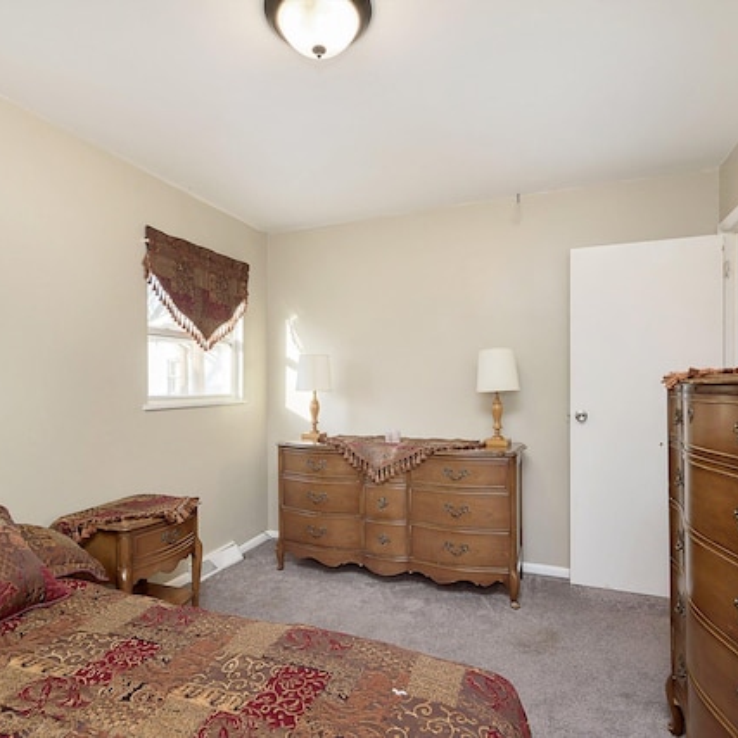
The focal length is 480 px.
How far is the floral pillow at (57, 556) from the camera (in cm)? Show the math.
Endpoints: (21, 524), (92, 581)
Actual span ≈ 37.0 cm
Span in the image = sqrt((92 - 21)^2 + (581 - 524)^2) = 91 px
Distance = focal length * actual span / span in the image = 480 * 37.0 / 91 = 195.2 cm
